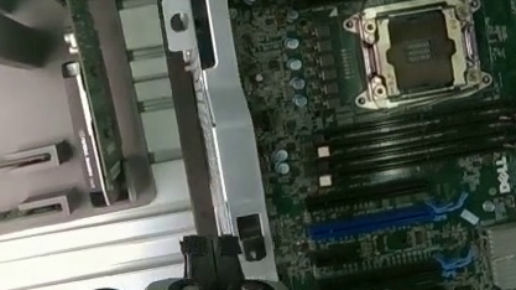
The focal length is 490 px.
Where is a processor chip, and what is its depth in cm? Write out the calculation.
Position in the image: (420, 60)
Edge pixels: (363, 59), (475, 42)
Size in pixels = √((475 - 363)² + (59 - 42)²) = 113 px
Physical size ≈ 8.4 cm
Distance from the camera = focal length · physical size / size in pixels = 490 · 8.4 / 113 = 36.4 cm
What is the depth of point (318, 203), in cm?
35.4
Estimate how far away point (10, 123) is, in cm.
36.0
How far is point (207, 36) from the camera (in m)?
0.220
